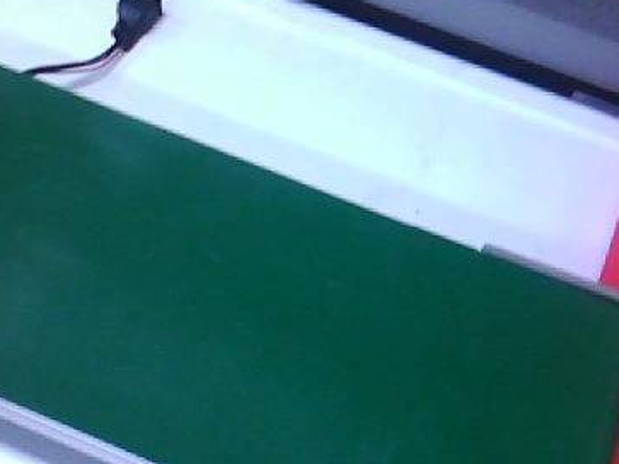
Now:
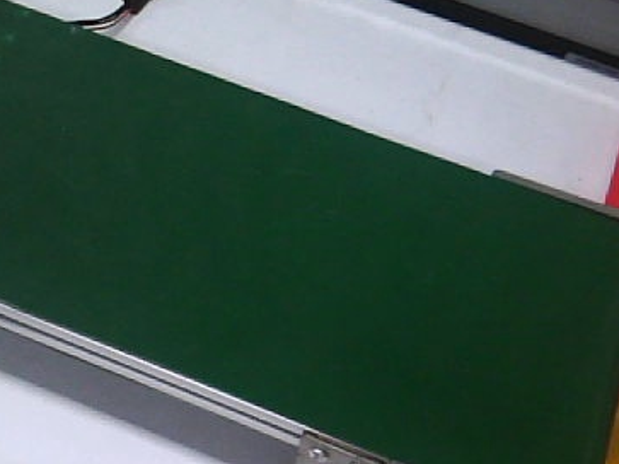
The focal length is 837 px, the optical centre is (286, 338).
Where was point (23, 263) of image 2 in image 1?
[0, 342]
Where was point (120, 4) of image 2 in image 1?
[111, 43]
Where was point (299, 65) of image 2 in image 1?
[296, 106]
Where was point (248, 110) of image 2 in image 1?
[235, 174]
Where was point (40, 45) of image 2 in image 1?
[25, 102]
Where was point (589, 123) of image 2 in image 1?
[593, 170]
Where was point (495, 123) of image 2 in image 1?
[496, 170]
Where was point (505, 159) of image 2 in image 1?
[501, 209]
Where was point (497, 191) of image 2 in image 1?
[486, 271]
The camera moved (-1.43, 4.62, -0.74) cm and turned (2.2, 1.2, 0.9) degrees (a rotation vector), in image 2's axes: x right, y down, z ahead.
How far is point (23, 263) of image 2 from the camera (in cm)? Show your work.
In image 1: (0, 342)
Lens distortion: small
Without the rotation = (0, 342) rotated by (-2.2, -1.2, -0.9) degrees = (-20, 379)
Disparity in y = 379 - 263 = 116 px
Pixels from centre = 379 - 338 = 41 px
Depth = (focal length * move down - pixels from centre * move ahead) / disparity = (837 * 4.62 - 41 * (-0.74)) / 116 = (3866.94 - (-30.34)) / 116 = 3897.28 / 116 = 33.6 cm
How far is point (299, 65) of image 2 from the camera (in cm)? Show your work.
In image 1: (296, 106)
Lens distortion: small
Without the rotation = (296, 106) rotated by (-2.2, -1.2, -0.9) degrees = (275, 140)
Disparity in y = 140 - 65 = 75 px
Pixels from centre = 140 - 338 = -198 px
Depth = (focal length * move down - pixels from centre * move ahead) / disparity = (837 * 4.62 - (-198) * (-0.74)) / 75 = (3866.94 - 146.52) / 75 = 3720.42 / 75 = 49.6 cm
